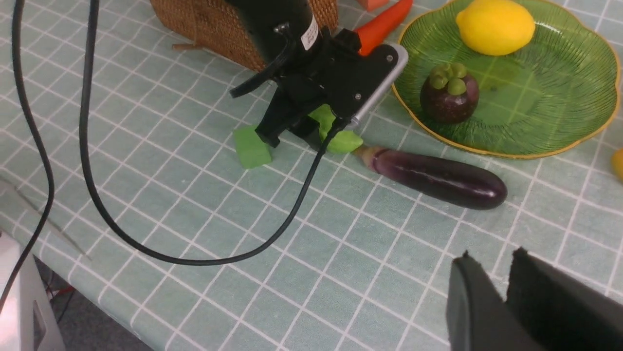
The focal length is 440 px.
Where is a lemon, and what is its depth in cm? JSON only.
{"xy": [496, 25], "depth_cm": 51.2}
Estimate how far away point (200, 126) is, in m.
0.560
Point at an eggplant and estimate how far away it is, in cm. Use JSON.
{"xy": [455, 182], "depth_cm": 44.4}
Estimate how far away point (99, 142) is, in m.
0.565
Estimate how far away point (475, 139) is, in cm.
50.2
